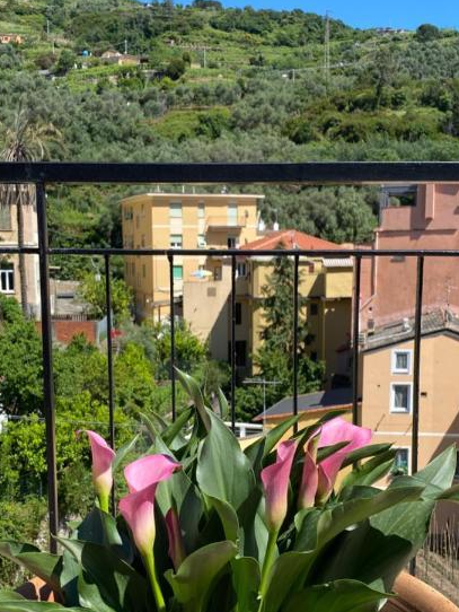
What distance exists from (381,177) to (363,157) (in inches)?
1354

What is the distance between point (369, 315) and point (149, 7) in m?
66.5

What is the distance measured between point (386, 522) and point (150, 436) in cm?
42

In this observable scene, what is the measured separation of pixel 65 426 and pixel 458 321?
9.20 m

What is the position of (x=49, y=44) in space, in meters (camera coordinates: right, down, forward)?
(-13.69, -19.70, 58.98)

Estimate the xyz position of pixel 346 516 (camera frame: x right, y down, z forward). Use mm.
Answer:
(139, 249, 892)

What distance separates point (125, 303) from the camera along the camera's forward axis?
23.1 metres

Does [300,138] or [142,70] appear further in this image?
[142,70]

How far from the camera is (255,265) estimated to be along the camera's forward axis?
87.6 ft

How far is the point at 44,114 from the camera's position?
127 ft

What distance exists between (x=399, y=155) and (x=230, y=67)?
2406 cm

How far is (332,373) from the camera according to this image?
84.2 feet

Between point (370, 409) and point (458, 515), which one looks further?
point (370, 409)

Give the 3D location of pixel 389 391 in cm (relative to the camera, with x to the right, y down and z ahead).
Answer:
(322, 172, 1534)

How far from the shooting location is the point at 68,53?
55841mm

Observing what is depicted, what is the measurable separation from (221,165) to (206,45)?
64.6 metres

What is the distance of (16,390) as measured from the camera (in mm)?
19341

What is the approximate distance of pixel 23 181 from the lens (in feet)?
5.21

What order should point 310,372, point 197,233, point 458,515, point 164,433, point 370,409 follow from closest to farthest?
point 164,433 → point 458,515 → point 370,409 → point 310,372 → point 197,233

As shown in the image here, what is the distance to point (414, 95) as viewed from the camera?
150 ft

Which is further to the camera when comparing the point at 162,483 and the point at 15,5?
the point at 15,5

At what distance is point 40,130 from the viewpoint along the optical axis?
28.9 meters

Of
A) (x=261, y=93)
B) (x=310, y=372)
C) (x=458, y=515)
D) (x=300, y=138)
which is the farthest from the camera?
(x=261, y=93)
